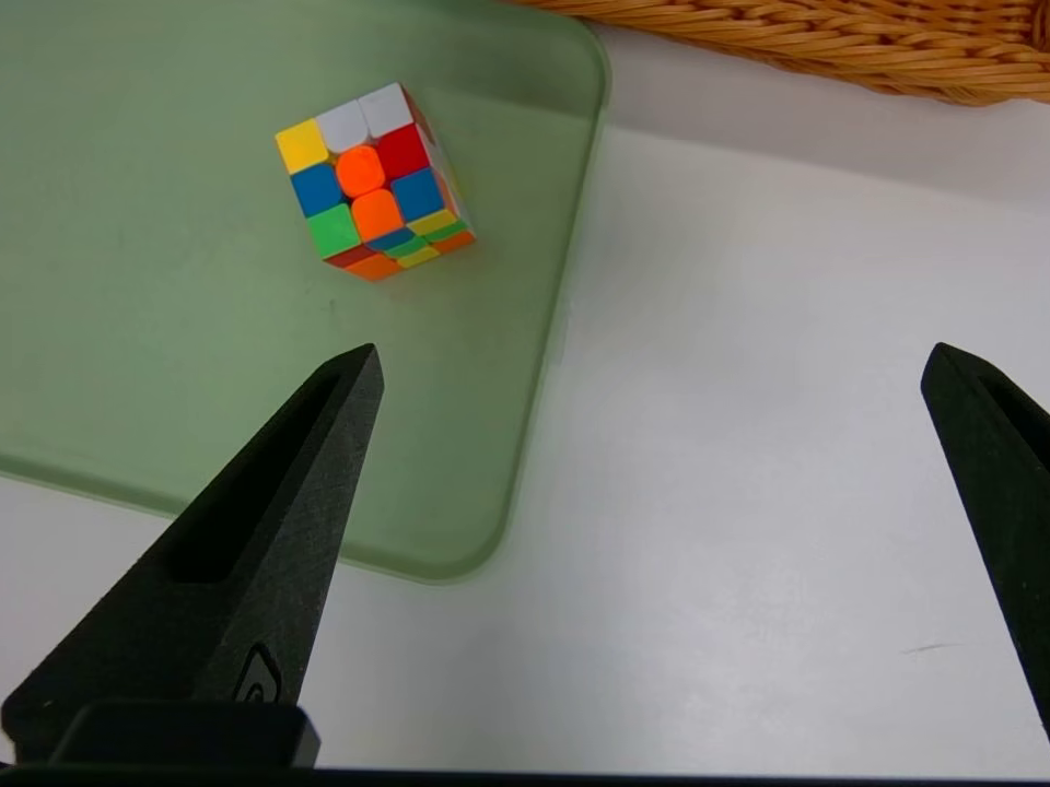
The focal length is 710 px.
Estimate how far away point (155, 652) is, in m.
0.07
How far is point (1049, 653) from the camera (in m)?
0.08
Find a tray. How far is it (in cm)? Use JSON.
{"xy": [118, 307], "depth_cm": 34.3}
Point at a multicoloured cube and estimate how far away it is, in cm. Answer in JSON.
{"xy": [361, 154], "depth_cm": 27.9}
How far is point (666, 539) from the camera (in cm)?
32.9
